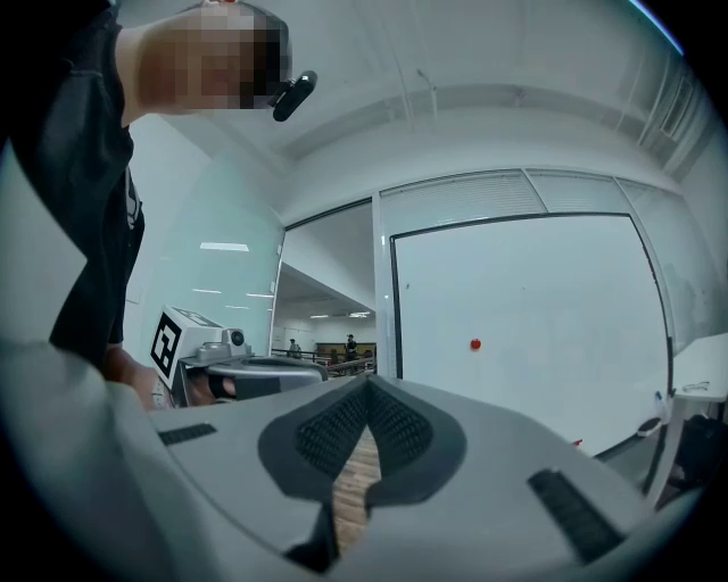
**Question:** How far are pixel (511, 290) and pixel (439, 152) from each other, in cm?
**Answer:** 134.7

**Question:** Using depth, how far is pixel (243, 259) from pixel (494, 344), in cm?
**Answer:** 151.8

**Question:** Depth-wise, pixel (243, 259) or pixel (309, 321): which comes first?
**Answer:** pixel (243, 259)

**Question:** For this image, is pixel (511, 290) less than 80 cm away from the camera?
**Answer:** yes

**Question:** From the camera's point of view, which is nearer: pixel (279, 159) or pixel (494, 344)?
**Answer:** pixel (494, 344)

